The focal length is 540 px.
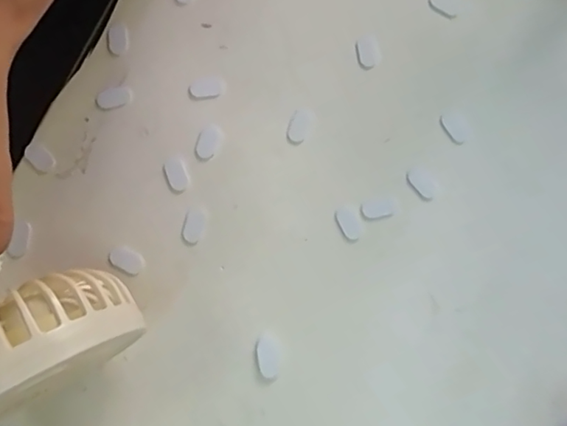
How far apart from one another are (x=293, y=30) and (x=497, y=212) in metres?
0.14

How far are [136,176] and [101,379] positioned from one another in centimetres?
10.0

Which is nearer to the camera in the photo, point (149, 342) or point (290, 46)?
point (149, 342)

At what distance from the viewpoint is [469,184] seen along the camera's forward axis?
27.8 centimetres

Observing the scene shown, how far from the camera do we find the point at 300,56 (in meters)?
0.29

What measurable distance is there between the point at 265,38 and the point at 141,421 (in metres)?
0.20

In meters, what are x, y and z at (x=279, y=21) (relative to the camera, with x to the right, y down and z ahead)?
(-0.002, -0.105, 0.291)

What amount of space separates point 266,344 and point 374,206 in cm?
8.7

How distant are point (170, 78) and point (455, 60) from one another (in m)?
0.15

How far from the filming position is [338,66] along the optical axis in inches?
11.43

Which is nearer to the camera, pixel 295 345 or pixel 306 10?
pixel 295 345

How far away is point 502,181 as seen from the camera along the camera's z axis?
0.28 meters

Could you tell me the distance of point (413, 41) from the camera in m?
0.29

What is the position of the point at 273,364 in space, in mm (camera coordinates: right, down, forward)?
(-5, 72, 256)

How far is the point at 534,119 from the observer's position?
0.923 ft

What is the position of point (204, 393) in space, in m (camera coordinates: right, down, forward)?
(-0.037, 0.085, 0.252)

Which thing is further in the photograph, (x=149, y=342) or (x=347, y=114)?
(x=347, y=114)

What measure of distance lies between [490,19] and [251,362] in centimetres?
22.2

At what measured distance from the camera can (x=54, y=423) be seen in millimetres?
245

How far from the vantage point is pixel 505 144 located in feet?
0.92

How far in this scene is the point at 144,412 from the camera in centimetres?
25.0
